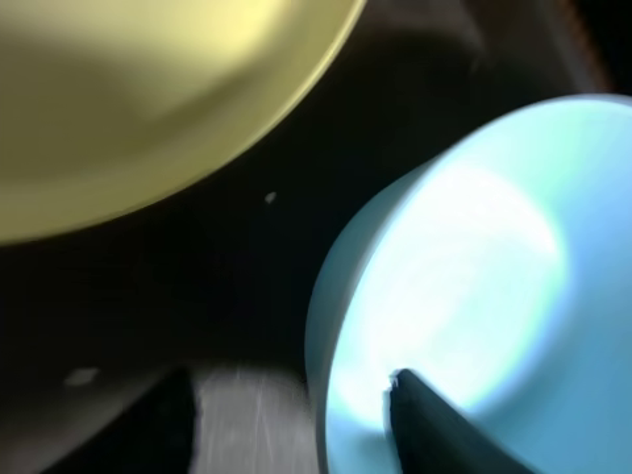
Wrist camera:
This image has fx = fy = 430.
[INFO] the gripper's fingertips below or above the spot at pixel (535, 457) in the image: Above.
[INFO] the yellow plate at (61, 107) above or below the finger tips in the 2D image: Above.
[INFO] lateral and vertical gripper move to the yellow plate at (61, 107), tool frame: Left: 2.1 in / up: 2.2 in.
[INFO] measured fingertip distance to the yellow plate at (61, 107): 3.2 in.
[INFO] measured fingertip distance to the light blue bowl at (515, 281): 2.9 in.
